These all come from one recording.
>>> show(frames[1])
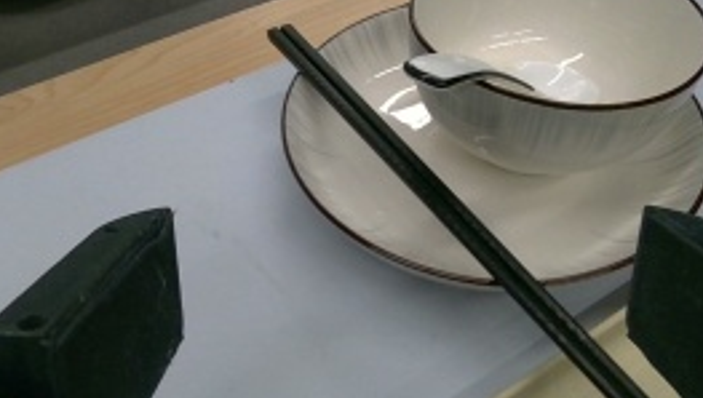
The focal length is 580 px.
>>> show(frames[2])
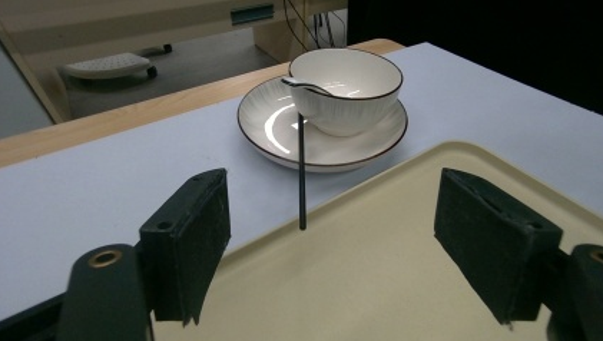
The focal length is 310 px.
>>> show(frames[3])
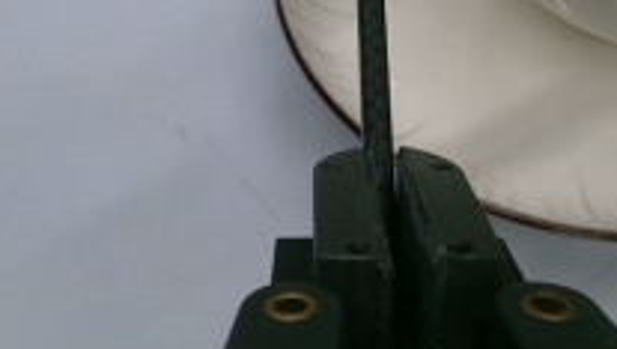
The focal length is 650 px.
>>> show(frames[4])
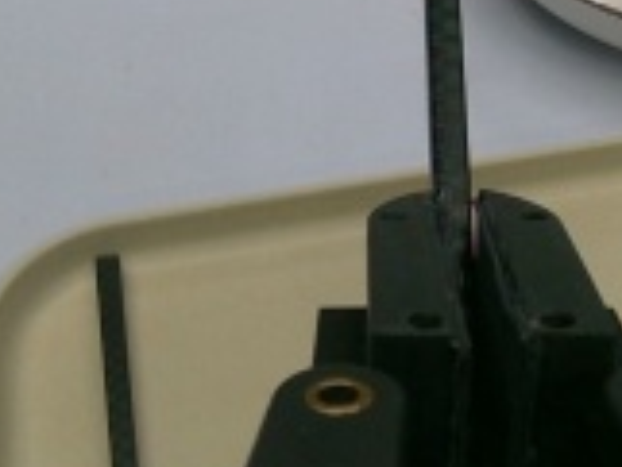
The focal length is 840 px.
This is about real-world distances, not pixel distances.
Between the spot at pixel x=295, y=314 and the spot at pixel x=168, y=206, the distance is 5.6 cm.
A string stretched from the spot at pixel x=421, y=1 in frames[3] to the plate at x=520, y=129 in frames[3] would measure 5.6 cm.
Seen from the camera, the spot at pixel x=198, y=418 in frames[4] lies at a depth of 19.7 cm.
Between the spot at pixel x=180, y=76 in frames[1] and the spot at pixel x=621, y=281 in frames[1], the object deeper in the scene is the spot at pixel x=180, y=76 in frames[1].
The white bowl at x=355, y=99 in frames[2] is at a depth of 27.4 cm.
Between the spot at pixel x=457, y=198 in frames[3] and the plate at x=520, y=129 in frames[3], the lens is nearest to the spot at pixel x=457, y=198 in frames[3].
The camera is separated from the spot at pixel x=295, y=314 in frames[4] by 21.6 cm.
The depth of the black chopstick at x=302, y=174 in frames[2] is 25.2 cm.
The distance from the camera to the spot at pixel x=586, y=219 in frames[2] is 25.4 cm.
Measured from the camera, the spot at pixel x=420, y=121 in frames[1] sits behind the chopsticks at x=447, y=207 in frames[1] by 7.3 cm.
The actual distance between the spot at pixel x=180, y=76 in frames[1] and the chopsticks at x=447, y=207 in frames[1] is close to 22.5 cm.
